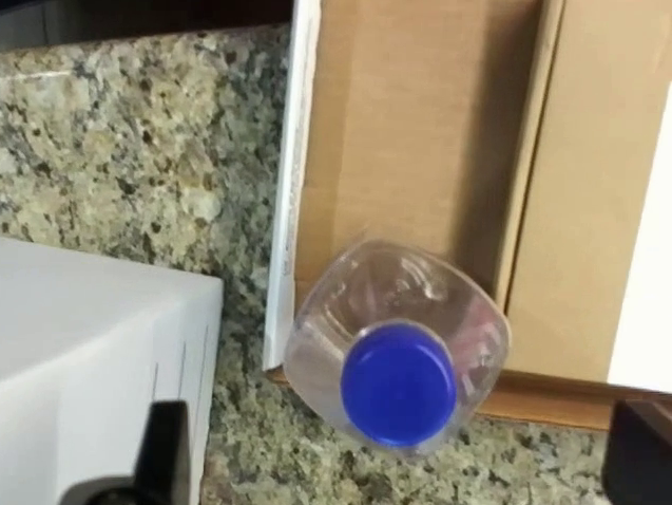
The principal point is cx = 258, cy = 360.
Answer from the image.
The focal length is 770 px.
- Write the position of the bottle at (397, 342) relative to the camera as x, y, z, in cm, using the axes x right, y down, z forward.
= (3.6, -0.4, 20.0)
